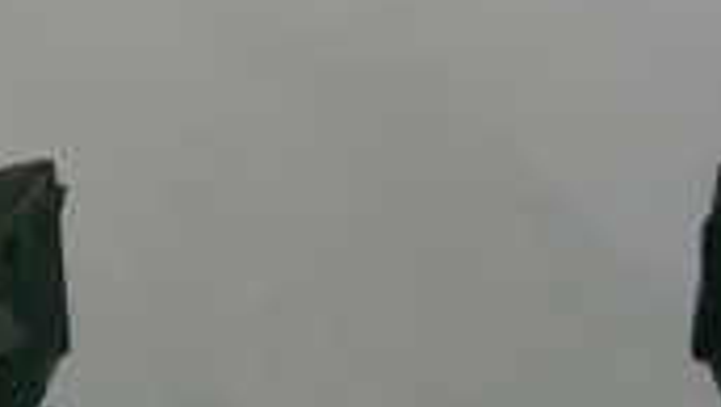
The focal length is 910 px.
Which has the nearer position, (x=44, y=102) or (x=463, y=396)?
(x=463, y=396)

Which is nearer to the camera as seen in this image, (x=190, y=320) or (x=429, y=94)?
(x=190, y=320)

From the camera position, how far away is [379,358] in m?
0.183

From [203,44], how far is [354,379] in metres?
0.094

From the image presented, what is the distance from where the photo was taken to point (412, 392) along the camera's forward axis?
180 mm

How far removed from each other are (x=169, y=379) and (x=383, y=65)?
95 mm

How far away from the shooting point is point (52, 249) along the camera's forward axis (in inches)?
3.69

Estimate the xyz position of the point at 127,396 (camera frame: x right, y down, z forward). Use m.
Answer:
(-0.045, 0.037, 0.173)

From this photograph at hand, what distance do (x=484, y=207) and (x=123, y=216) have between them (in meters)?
0.080

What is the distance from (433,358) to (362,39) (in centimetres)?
8.7

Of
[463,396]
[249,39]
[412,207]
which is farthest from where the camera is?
[249,39]

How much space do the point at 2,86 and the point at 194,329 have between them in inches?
3.15

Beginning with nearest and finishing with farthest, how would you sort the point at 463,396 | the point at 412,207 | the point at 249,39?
1. the point at 463,396
2. the point at 412,207
3. the point at 249,39

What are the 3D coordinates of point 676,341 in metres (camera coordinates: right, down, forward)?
(0.064, 0.028, 0.192)

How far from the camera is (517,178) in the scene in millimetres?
211

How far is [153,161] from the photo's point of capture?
0.204m

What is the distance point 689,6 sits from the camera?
0.248 m

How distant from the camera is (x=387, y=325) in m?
0.188

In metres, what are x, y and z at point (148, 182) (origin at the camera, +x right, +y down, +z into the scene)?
(-0.047, -0.005, 0.200)

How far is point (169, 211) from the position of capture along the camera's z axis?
0.197m

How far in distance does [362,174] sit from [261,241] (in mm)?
29

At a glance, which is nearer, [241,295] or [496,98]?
[241,295]

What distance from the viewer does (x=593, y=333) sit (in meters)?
0.191
